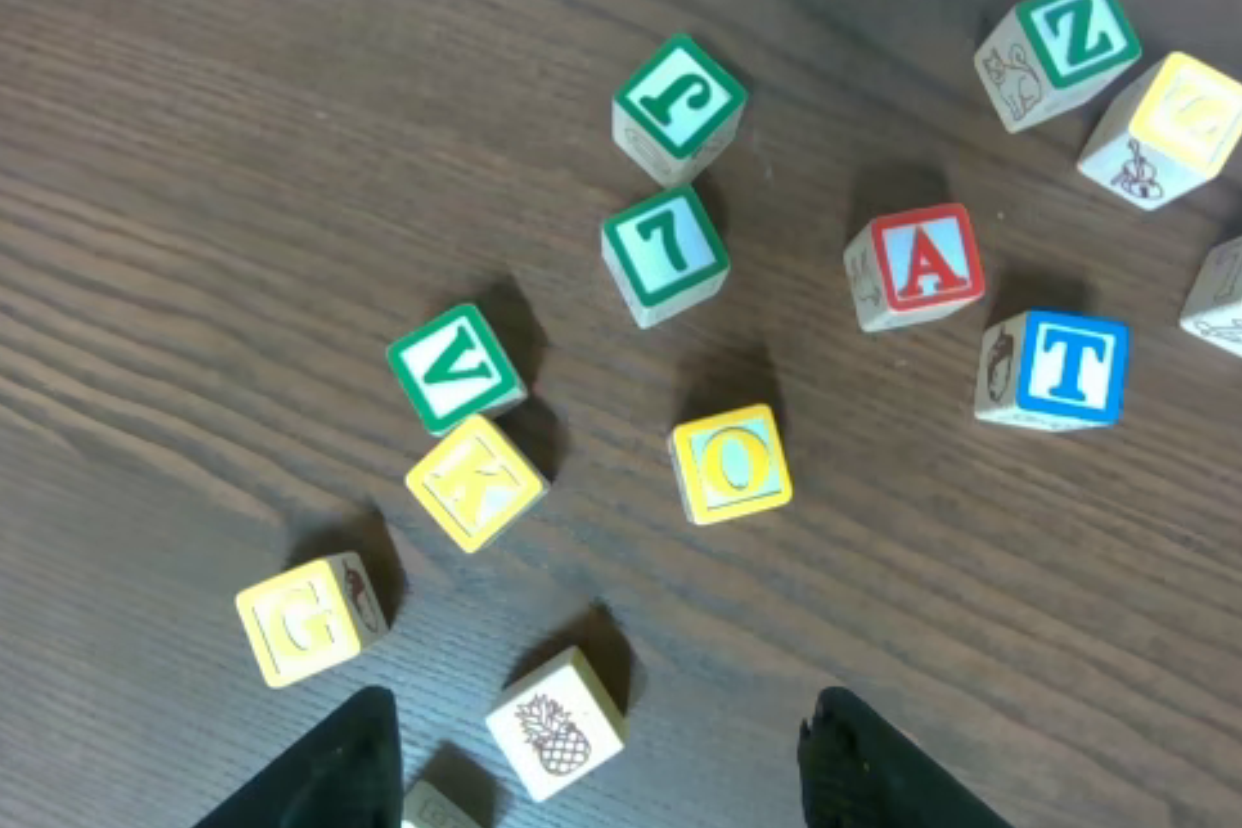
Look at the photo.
Would the claim 'the plain yellowish cube located at (312, 615) sits to the left of the pineapple block located at (556, 726) from the camera's view' be a mistake?
no

Drawing a vertical divider line midway between the pineapple block located at (556, 726) and the plain yellowish cube located at (312, 615), which side of it is the pineapple block located at (556, 726) on, left or right?
right

